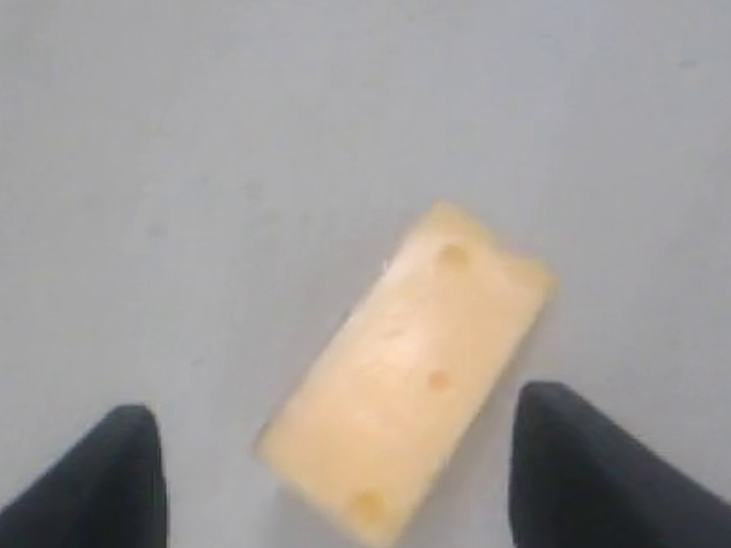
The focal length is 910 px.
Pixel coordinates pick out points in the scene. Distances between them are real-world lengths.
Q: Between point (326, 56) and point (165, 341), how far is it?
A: about 7.5 cm
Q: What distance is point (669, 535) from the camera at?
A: about 8.6 cm
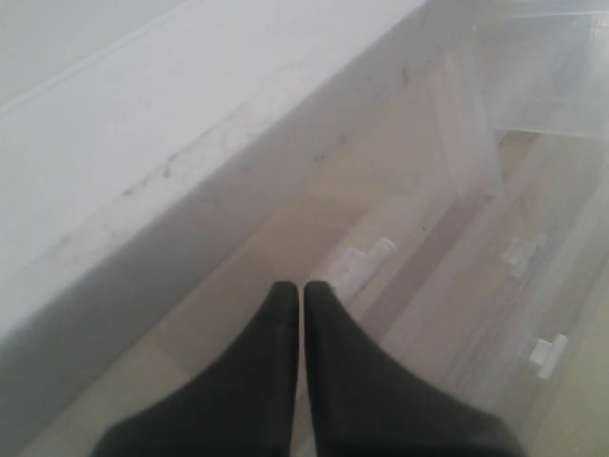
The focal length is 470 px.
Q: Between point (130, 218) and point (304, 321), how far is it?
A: about 4.1 cm
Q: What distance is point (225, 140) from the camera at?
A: about 10.5 cm
